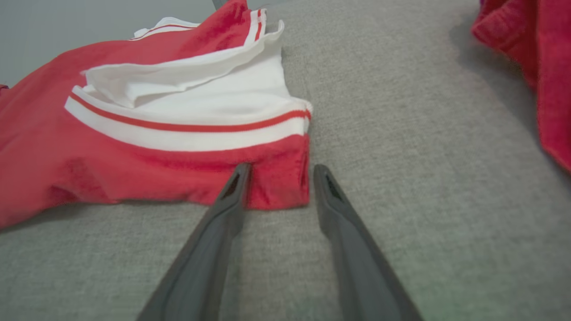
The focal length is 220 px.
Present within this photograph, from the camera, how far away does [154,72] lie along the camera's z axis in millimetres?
140

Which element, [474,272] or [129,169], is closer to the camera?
[474,272]

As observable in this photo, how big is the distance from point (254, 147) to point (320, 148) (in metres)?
0.031

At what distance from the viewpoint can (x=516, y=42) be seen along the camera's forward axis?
0.298 ft

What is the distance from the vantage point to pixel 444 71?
4.57 inches

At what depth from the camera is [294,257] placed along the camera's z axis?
0.079 metres

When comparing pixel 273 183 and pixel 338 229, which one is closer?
pixel 338 229

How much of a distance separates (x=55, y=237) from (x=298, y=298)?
5.03 inches

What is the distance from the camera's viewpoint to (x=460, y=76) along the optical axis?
0.112m

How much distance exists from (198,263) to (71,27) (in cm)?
76.4

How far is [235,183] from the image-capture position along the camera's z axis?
93 mm

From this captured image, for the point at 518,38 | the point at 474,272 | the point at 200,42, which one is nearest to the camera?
the point at 474,272

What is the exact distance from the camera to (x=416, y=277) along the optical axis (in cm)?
6.9

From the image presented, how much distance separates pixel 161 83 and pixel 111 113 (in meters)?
0.035

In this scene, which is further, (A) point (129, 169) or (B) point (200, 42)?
(B) point (200, 42)

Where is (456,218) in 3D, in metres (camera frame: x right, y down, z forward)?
(0.061, 0.021, 0.075)

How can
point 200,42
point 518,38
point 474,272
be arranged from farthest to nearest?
point 200,42 → point 518,38 → point 474,272

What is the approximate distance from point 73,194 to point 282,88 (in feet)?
0.413

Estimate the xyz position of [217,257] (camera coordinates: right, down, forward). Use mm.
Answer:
(-20, 30, 67)

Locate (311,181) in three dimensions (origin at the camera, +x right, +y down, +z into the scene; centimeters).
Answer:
(1.2, 1.0, 9.7)

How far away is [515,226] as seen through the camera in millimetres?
70

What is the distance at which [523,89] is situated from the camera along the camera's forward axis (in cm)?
9.9

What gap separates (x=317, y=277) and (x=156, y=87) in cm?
14.3
